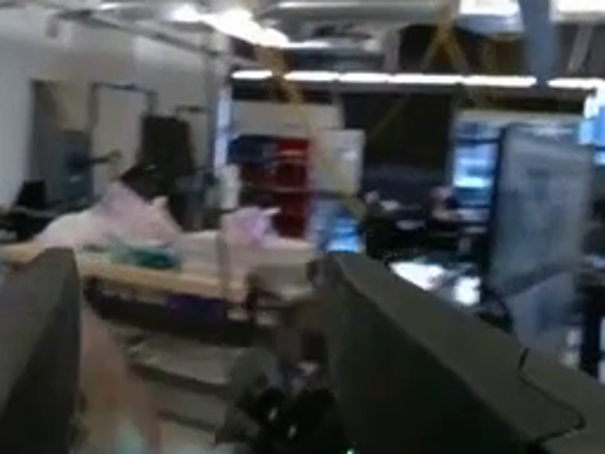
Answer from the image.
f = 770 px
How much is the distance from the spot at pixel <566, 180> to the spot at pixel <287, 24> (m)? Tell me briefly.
Just about 3.407 m.
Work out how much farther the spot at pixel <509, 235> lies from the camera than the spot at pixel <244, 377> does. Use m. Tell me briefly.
Approximately 0.483 m.
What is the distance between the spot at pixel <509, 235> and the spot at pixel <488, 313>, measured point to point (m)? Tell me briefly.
roughly 0.104 m
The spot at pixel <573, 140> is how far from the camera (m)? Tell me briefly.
1.324 m from the camera.
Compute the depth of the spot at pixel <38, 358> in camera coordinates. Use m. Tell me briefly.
Estimated at 0.073 m.
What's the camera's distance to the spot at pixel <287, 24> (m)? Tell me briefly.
About 4.488 m from the camera.
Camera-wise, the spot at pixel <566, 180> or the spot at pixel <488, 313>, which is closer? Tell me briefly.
The spot at pixel <488, 313>, it seems.
